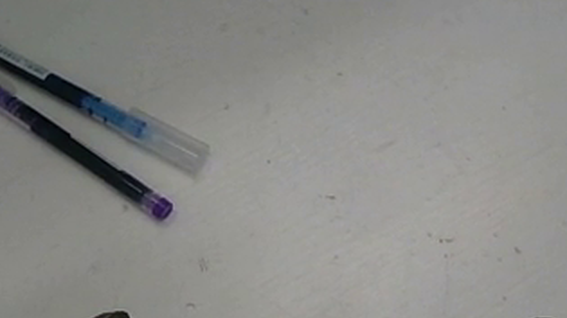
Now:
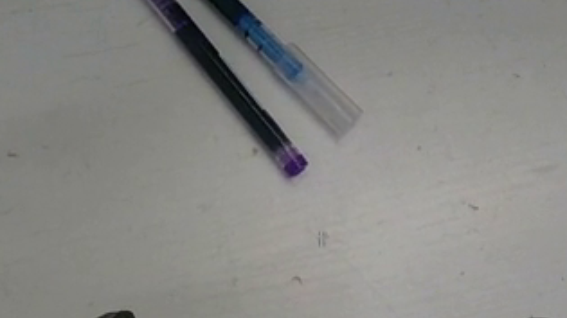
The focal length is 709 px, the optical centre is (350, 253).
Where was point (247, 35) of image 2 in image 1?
[91, 112]
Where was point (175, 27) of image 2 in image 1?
[29, 125]
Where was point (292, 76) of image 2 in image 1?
[138, 135]
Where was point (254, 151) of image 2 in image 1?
[124, 208]
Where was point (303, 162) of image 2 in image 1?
[167, 204]
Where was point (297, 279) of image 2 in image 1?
[190, 305]
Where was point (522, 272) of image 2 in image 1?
[391, 240]
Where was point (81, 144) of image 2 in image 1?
out of view
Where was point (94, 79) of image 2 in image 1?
out of view
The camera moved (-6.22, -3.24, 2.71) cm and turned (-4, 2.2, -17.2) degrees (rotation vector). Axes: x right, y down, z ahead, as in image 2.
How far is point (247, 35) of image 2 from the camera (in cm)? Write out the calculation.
Same point in image 1: (91, 112)
Lens distortion: small
Without the rotation = (91, 112) rotated by (4, -2.2, 17.2) degrees = (117, -19)
Parallax in x = 117 - 247 = -130 px
Pixels from centre = 117 - 350 = -233 px
Depth = (focal length · move right - pixels from centre · move ahead) / parallax = (709 · (-6.22) - (-233) · 2.71) / (-130) = (-4409.98 - (-631.43)) / (-130) = -3778.55 / (-130) = 29.1 cm
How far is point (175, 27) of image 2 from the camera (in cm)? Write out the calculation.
Same point in image 1: (29, 125)
Lens distortion: small
Without the rotation = (29, 125) rotated by (4, -2.2, 17.2) degrees = (51, -26)
Parallax in x = 51 - 175 = -124 px
Pixels from centre = 51 - 350 = -299 px
Depth = (focal length · move right - pixels from centre · move ahead) / parallax = (709 · (-6.22) - (-299) · 2.71) / (-124) = (-4409.98 - (-810.29)) / (-124) = -3599.69 / (-124) = 29.0 cm
